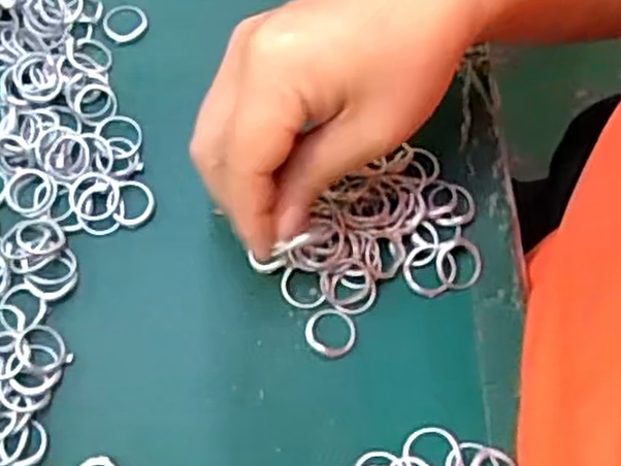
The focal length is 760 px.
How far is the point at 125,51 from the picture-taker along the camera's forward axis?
367 mm

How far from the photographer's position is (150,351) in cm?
31.9

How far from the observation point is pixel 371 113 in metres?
0.262

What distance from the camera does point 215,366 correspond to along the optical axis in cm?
31.8

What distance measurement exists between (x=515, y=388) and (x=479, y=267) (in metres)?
0.053

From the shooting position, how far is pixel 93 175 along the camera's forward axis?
1.099 feet

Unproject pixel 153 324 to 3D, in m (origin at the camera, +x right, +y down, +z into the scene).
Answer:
(-0.068, 0.040, 0.323)

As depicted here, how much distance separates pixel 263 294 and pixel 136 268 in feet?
0.189

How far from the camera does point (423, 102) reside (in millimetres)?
270

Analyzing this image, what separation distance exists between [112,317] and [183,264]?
0.038 m

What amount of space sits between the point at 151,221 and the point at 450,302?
0.136 meters

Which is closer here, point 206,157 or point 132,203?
point 206,157

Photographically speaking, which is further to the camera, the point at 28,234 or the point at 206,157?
the point at 28,234

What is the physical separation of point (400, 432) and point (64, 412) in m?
0.138

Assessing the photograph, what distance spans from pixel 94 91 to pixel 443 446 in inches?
8.79

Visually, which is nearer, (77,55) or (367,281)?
(367,281)

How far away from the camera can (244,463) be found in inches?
11.95

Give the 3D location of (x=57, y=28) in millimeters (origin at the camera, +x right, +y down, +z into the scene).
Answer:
(-124, -101, 361)

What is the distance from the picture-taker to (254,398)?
12.33 inches

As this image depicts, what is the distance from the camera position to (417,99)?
0.268 m

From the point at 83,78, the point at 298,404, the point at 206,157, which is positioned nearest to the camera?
the point at 206,157

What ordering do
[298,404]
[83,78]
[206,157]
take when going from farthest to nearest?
[83,78] > [298,404] > [206,157]

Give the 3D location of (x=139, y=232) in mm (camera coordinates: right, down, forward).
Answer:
(-77, 0, 335)
